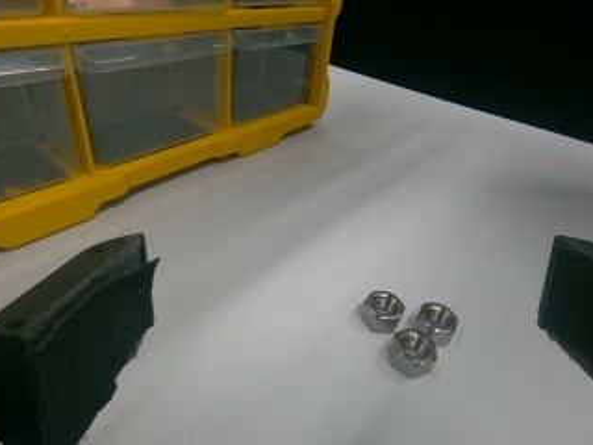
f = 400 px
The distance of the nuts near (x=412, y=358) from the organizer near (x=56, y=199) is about 224 millimeters.
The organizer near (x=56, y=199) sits 248 millimeters from the camera.
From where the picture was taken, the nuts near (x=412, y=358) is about 194 millimeters away.
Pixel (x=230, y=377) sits 191 millimeters from the camera.
